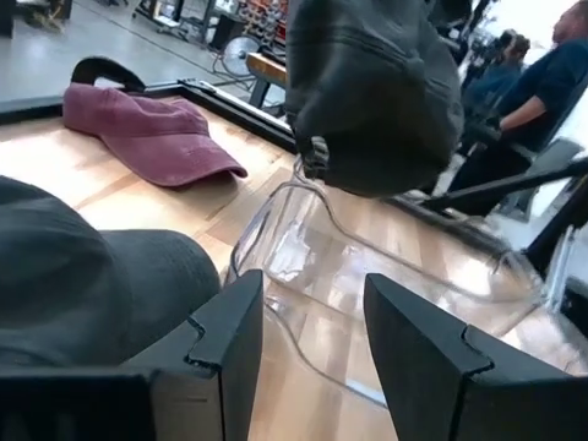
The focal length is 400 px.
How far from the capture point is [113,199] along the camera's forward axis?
1.288 feet

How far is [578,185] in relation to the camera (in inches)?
29.46

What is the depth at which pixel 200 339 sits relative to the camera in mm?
67

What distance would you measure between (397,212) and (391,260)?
0.672 ft

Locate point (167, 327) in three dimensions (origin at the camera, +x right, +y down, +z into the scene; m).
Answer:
(-0.081, 0.068, 0.251)

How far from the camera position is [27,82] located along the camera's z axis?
2.719 m

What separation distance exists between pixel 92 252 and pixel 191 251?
0.267 ft

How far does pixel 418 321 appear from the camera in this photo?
0.076 m

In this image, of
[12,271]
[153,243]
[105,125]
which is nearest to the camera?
[12,271]

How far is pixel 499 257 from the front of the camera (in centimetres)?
74.5

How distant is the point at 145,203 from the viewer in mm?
407

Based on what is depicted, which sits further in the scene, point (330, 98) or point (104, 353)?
point (330, 98)

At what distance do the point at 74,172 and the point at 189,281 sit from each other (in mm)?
218

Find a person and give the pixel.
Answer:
(542,83)

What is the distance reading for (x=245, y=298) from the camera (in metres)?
0.086

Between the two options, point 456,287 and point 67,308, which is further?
point 456,287

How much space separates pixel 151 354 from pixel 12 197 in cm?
23.2

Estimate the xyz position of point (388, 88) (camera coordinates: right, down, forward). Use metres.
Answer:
(0.069, -0.096, 0.290)
